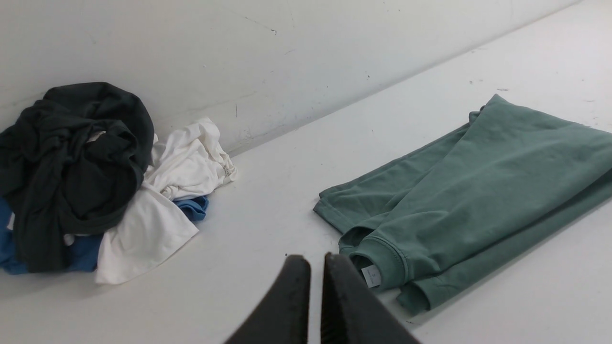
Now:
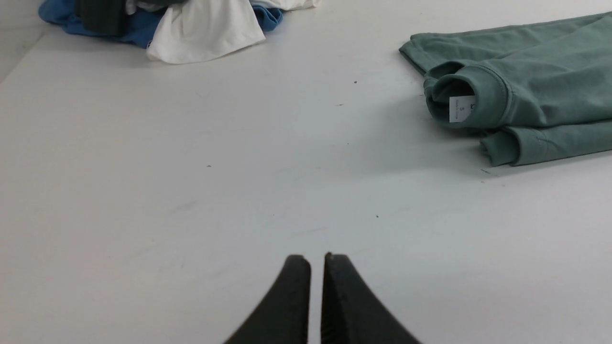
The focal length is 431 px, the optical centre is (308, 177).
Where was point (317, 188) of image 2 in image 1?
out of view
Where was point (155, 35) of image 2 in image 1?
[99, 260]
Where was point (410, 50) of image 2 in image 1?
[322, 210]
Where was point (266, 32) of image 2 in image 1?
[198, 223]
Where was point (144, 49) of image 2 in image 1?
[92, 276]
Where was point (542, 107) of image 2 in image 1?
[432, 256]
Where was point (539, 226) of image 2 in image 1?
out of view
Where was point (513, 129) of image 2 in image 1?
[417, 282]
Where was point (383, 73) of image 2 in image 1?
[306, 238]
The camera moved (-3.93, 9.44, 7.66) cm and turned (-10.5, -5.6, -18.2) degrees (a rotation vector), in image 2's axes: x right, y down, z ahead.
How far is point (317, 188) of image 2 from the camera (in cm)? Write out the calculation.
In image 1: out of view, so can't triangulate
Estimated depth: about 33.3 cm
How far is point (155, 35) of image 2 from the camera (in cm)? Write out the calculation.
In image 1: (99, 260)
Lens distortion: small
Without the rotation = (99, 260) rotated by (10.5, 5.6, 18.2) degrees = (147, 120)
Parallax in y = 120 - 35 = 85 px
Pixels from centre = 120 - 177 = -57 px
Depth = (focal length * move down - pixels from centre * move ahead) / parallax = (431 * 9.44 - (-57) * 7.66) / 85 = (4068.64 - (-436.62)) / 85 = 4505.26 / 85 = 53.0 cm
